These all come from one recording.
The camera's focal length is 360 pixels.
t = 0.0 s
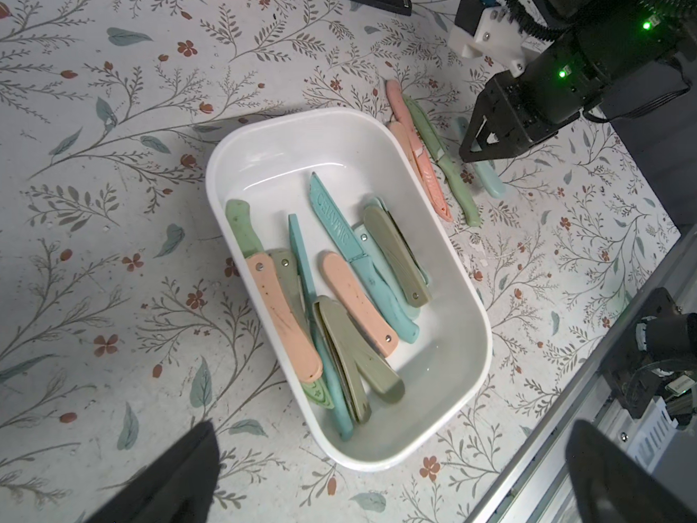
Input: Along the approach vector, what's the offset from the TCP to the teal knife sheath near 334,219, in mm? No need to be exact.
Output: 241 millimeters in the pointing direction.
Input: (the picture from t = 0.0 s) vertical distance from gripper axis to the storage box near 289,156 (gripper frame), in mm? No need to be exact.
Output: Nudge it 3 millimeters up.
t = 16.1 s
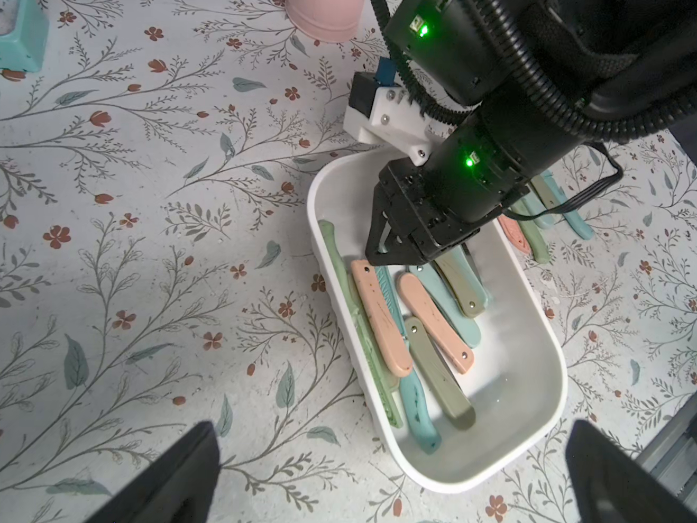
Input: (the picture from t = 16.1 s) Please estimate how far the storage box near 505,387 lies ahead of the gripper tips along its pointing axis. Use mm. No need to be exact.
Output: Approx. 168 millimeters.
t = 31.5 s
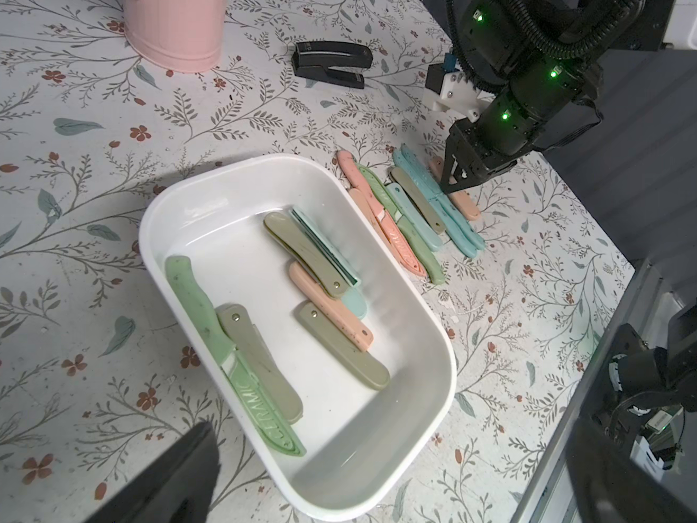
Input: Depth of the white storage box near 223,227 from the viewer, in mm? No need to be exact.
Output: The white storage box near 223,227 sits about 327 millimeters away.
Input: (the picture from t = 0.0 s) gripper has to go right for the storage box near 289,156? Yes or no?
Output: no
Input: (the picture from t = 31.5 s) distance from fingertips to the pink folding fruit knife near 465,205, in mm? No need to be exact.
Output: Roughly 419 millimeters.
